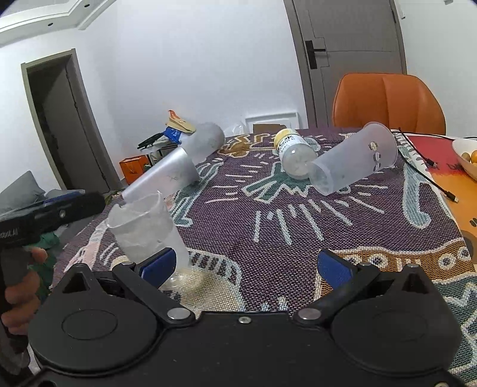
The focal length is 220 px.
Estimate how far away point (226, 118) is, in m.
1.922
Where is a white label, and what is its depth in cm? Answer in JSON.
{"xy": [289, 140], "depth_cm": 38.9}
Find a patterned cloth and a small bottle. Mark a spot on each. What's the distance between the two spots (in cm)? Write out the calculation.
Patterned cloth: pixel (254, 227), depth: about 30.0 cm
Small bottle: pixel (295, 153), depth: about 35.7 cm
Offset in the image plane: about 13.4 cm
Depth offset = 35.7 - 30.0 = 5.7 cm
Straight-line distance = sqrt(offset in the image plane^2 + depth offset^2) = sqrt(13.4^2 + 5.7^2) = 14.6 cm
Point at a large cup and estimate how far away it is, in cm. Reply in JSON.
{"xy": [370, 151], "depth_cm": 29.6}
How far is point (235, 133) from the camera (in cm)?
177.1
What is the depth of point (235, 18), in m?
1.379
